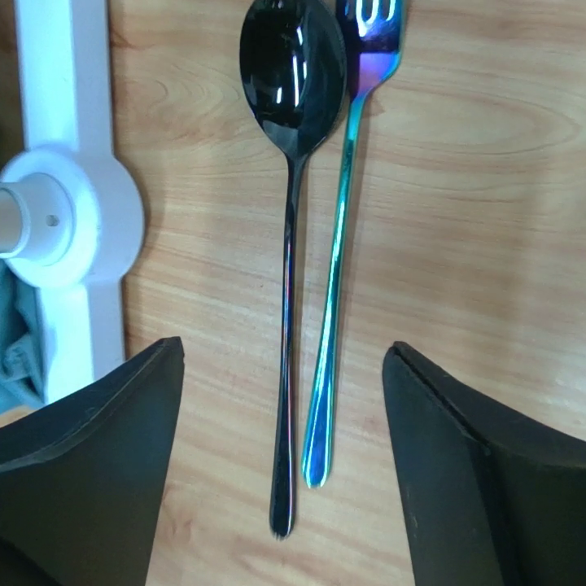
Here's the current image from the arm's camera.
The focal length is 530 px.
Input: How far should I advance the hand so its fingertips are level with the spoon at column 293, row 67 in cm?
Output: 8.2 cm.
Input: how much do we shift the wrist sideways to center the fingers on the spoon at column 293, row 67
(in cm)
Output: 0.4 cm right.
